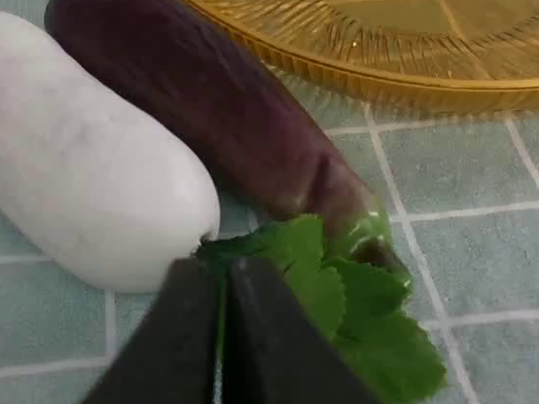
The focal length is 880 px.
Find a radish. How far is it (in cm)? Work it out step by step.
Position in the image: (92, 178)
Edge pixels: (11, 220), (113, 92)
Span in pixels = sqrt((113 - 11)^2 + (220 - 92)^2) = 164 px
True span: about 4.6 cm
Distance = focal length * true span / span in pixels = 880 * 4.6 / 164 = 24.7 cm
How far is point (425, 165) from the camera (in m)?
0.296
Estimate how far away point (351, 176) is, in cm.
25.4
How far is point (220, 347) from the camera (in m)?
0.105
